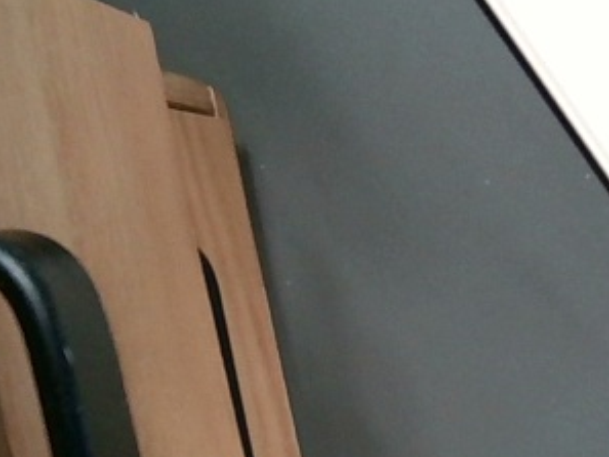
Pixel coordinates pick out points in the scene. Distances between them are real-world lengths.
### So how far is pixel (101, 398) from pixel (148, 195)? Don't use digits.
twelve centimetres

### What's the depth of pixel (255, 156) in this frame? Don't use digits.
forty-one centimetres

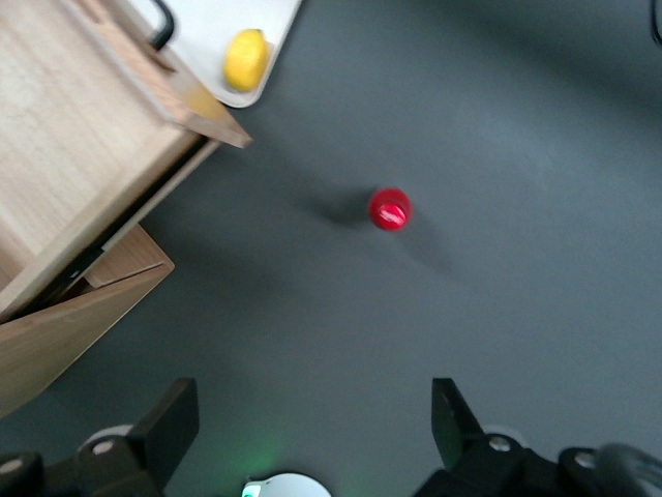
### So how far is pixel (431, 376) from pixel (34, 388)? Don't use digits.
sixty-three centimetres

### What's the depth of pixel (405, 270) in this frame? Don't use digits.
sixty-one centimetres

